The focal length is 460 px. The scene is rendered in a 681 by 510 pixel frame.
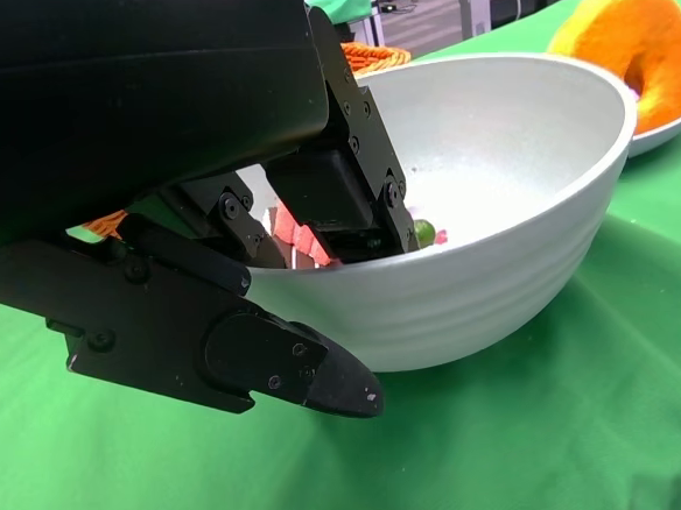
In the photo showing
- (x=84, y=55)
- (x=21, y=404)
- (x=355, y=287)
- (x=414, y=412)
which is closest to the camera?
(x=84, y=55)

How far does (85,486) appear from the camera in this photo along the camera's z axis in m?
0.208

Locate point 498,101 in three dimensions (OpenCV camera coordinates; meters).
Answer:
(0.081, -0.079, 0.235)

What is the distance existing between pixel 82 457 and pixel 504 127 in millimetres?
271

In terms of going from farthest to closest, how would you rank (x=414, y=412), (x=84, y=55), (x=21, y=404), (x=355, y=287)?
(x=21, y=404), (x=414, y=412), (x=355, y=287), (x=84, y=55)

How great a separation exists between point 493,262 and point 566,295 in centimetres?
12.8

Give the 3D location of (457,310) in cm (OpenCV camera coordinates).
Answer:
(3.7, 1.7, 14.4)

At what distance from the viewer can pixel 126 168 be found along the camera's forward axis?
6.9 centimetres

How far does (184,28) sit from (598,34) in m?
0.309

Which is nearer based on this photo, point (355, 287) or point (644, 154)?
point (355, 287)

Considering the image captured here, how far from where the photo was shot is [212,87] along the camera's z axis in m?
0.077

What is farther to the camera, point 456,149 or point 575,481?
point 456,149

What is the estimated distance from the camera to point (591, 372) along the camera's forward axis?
0.641 ft

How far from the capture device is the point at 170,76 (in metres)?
0.071

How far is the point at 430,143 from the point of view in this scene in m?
0.263

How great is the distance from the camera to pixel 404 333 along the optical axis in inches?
6.21

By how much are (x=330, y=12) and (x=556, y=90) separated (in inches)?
37.54

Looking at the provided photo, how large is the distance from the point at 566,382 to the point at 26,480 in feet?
0.843

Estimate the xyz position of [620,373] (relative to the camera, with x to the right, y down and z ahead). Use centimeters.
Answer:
(11.9, 5.0, 19.1)

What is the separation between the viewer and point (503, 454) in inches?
6.90

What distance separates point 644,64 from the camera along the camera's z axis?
319mm

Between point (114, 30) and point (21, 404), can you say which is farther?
point (21, 404)
